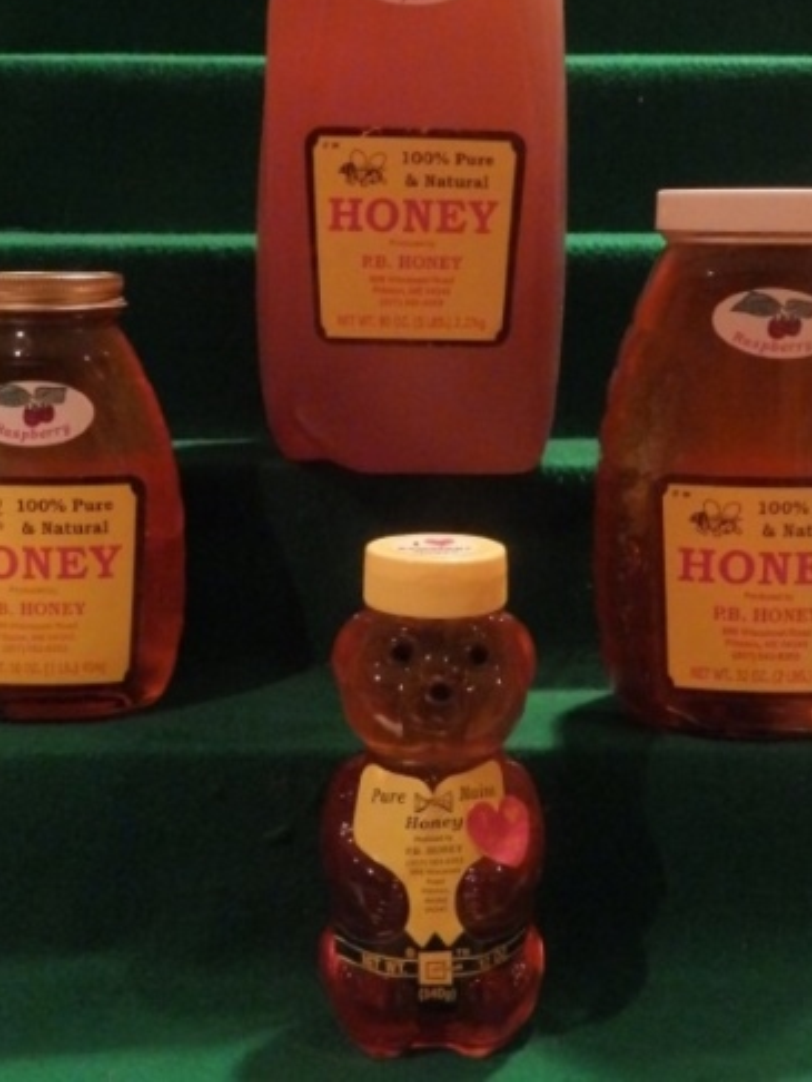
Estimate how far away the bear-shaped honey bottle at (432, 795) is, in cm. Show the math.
Edge pixels: (432, 534), (432, 1050)
Real span ~ 14.7 cm
Span in pixels = 1050 - 534 = 516 px
Focal length ~ 1460 px
Distance from the camera = focal length * real span / span in pixels = 1460 * 14.7 / 516 = 41.6 cm
